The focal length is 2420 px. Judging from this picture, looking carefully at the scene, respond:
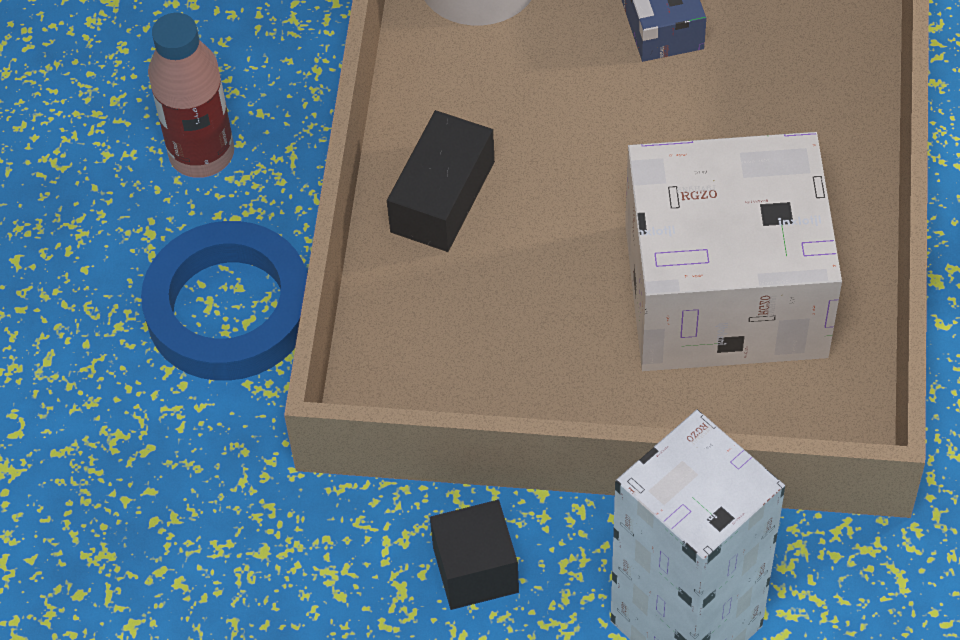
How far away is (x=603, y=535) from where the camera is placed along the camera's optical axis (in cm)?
155.8

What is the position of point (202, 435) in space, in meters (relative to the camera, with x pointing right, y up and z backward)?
(-0.184, -0.077, -1.606)

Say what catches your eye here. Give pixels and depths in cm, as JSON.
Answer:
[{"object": "bottle", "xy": [189, 98], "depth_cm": 163.6}]

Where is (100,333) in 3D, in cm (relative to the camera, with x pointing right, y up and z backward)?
(-25.8, -0.9, -165.0)

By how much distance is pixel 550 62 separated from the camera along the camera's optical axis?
1.75m

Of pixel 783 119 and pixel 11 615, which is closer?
pixel 11 615

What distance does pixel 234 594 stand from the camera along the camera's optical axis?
5.067 feet

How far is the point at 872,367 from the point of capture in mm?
1613

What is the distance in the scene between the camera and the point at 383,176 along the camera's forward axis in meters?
1.71

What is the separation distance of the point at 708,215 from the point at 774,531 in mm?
251

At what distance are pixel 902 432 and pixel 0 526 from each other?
1.918ft

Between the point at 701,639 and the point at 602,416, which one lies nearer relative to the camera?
the point at 701,639

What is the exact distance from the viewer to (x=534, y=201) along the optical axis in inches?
66.59

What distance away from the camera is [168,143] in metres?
1.69

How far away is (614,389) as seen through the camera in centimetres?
161.0

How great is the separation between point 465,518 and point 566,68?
1.286ft

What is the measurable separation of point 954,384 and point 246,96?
544 millimetres

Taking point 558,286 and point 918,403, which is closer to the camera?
point 918,403
